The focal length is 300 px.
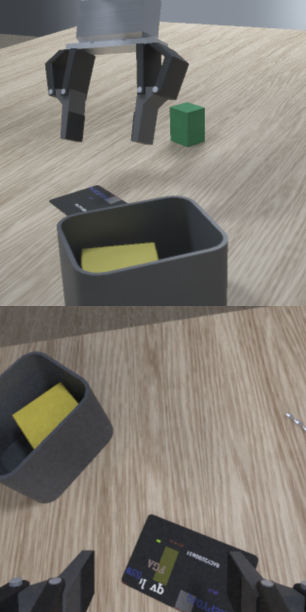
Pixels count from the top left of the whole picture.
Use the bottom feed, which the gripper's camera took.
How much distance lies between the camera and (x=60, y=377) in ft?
0.83

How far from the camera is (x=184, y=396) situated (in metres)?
0.27

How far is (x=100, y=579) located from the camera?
221mm

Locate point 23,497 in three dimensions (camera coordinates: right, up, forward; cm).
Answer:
(-11.2, -3.3, 25.8)

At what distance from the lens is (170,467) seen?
24.7cm

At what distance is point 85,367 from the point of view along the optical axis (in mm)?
305

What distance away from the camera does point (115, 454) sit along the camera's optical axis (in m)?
0.26

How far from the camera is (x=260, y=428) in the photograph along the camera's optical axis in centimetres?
24.7

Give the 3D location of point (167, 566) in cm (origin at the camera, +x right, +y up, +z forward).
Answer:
(1.1, -7.8, 21.6)

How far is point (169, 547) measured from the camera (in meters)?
0.22

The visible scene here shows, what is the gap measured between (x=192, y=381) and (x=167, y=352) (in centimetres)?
4.5
